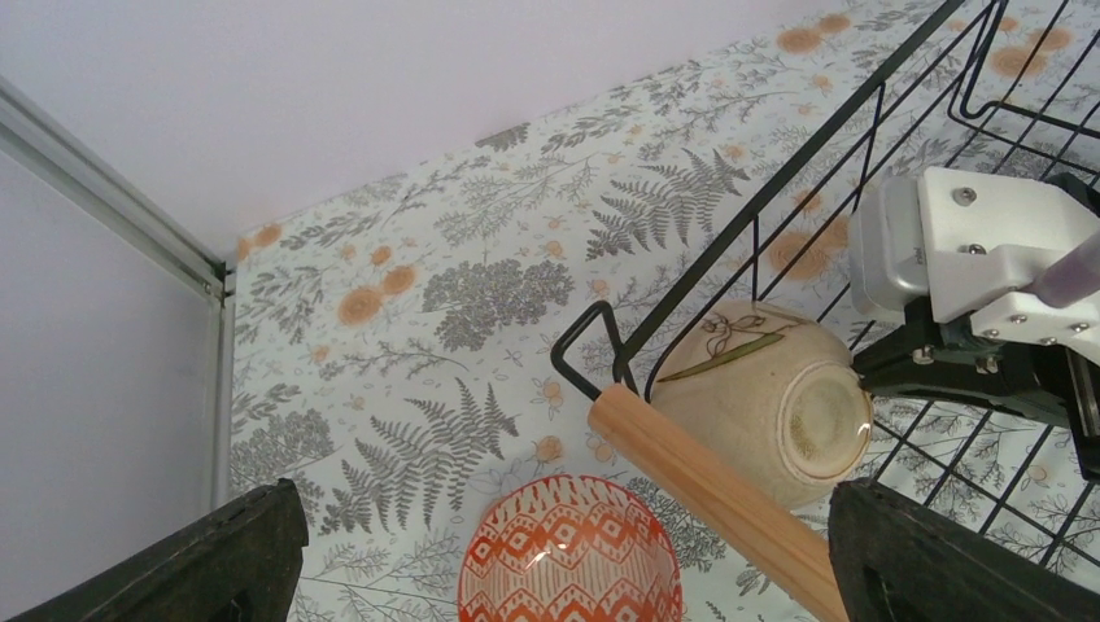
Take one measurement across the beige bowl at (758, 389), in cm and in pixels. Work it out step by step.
True size ≈ 10.1 cm
Opposite edges: (691, 330), (859, 461)
Apparent size = √((859 - 691)² + (461 - 330)²) = 213 px
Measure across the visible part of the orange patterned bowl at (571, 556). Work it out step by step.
True size ≈ 11.1 cm
Opposite edges: (468, 548), (672, 548)
Apparent size = 672 - 468 = 204 px
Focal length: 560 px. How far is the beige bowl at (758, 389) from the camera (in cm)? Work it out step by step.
Depth = focal length × true size / apparent size = 560 × 10.1 / 213 = 26.6 cm
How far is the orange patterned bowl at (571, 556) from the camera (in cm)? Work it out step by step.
Depth = focal length × true size / apparent size = 560 × 11.1 / 204 = 30.5 cm
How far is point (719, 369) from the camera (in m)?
0.281
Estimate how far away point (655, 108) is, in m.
0.545
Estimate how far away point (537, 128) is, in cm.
56.5
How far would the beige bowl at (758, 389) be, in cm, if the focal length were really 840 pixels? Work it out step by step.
Depth = focal length × true size / apparent size = 840 × 10.1 / 213 = 39.8 cm
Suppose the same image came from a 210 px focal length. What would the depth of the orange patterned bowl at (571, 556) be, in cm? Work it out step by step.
Depth = focal length × true size / apparent size = 210 × 11.1 / 204 = 11.4 cm
